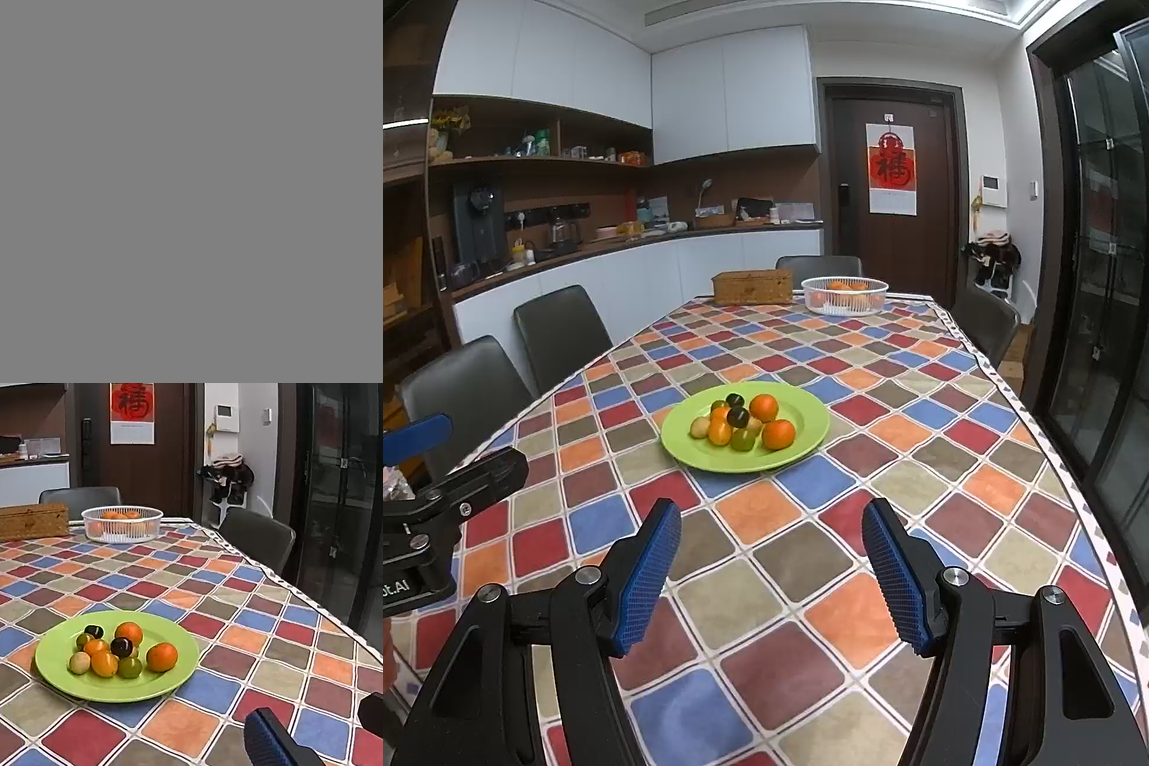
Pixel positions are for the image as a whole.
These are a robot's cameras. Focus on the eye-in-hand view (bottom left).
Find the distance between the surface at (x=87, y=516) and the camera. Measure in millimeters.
1010 millimeters

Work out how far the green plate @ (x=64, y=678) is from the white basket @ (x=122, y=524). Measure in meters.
0.700 meters

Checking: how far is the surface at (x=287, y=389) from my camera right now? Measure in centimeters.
188.5 centimeters

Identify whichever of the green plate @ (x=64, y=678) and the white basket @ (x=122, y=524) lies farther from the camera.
the white basket

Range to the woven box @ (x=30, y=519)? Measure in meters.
1.016 meters

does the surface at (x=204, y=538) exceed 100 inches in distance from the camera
nope

